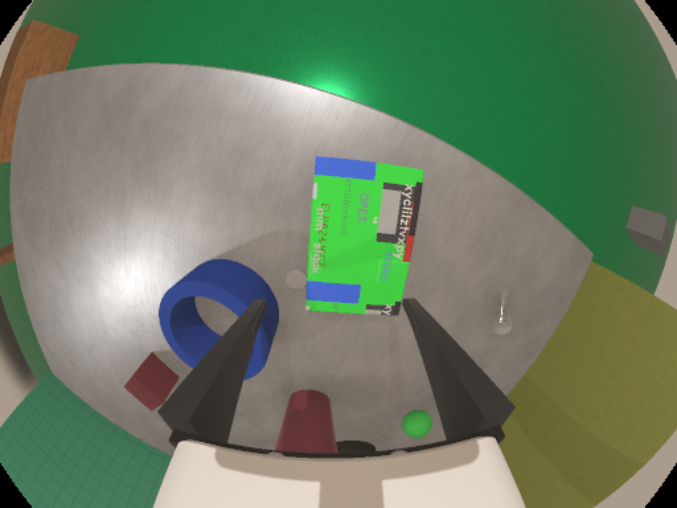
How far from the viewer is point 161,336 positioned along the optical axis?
0.746 ft

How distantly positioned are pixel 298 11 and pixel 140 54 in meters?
0.791

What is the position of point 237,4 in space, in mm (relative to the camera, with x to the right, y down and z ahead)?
(-437, -1076, 610)

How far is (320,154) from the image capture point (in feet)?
0.578

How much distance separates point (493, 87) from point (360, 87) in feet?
1.999

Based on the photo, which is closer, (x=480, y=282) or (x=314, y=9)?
(x=480, y=282)

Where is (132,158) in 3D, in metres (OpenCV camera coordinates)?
(-0.196, -0.091, 0.165)

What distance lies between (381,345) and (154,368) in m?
0.275

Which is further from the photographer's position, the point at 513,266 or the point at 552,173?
the point at 552,173

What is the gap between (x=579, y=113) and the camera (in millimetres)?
756

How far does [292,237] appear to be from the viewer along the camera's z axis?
0.643 feet

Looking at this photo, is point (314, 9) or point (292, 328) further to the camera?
point (314, 9)

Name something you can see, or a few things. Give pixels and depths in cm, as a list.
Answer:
- ball [417, 423]: 24.2 cm
- coin [296, 279]: 20.6 cm
- box [361, 236]: 17.5 cm
- cube [152, 382]: 20.8 cm
- cup [307, 423]: 20.1 cm

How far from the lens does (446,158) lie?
178 millimetres

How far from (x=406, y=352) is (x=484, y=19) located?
1414 millimetres

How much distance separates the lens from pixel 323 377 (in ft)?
0.806

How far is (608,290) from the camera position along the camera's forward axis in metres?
0.249

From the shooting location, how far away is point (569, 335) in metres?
0.312
